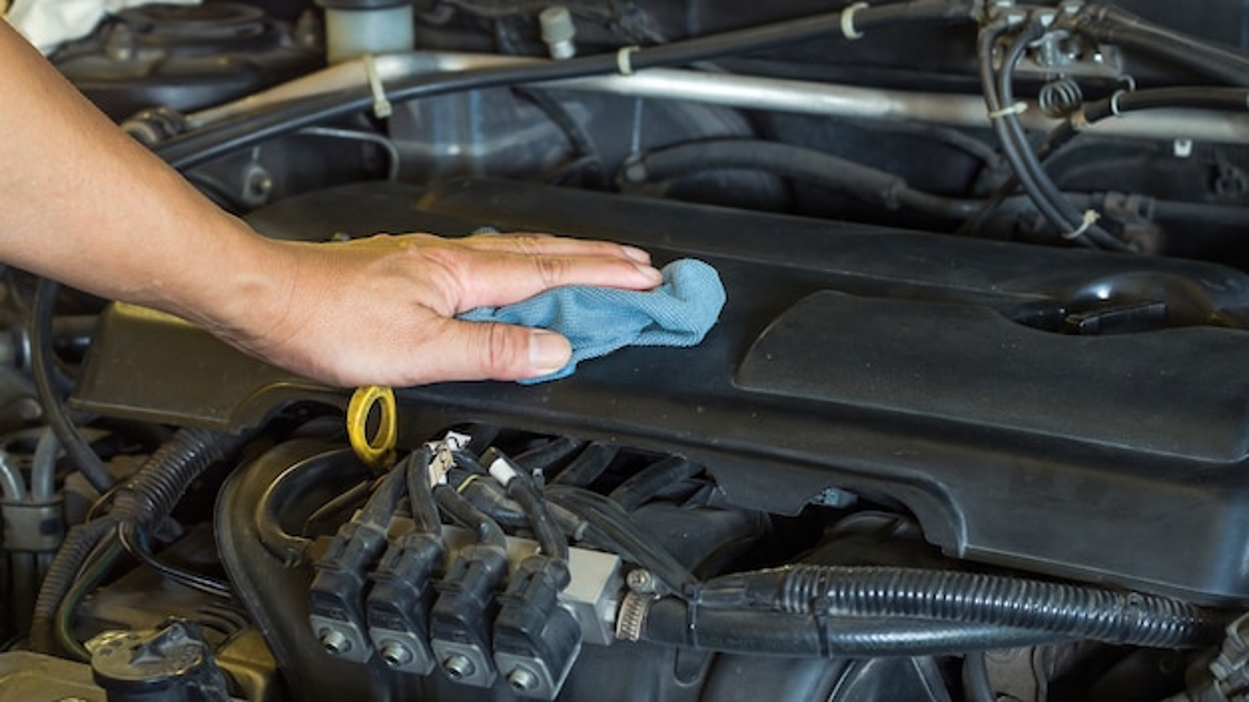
Compute the depth of the folded cloth at pixel (621, 314) in camera coordinates. Use centimeters.
Somewhere near 98.5 centimetres.

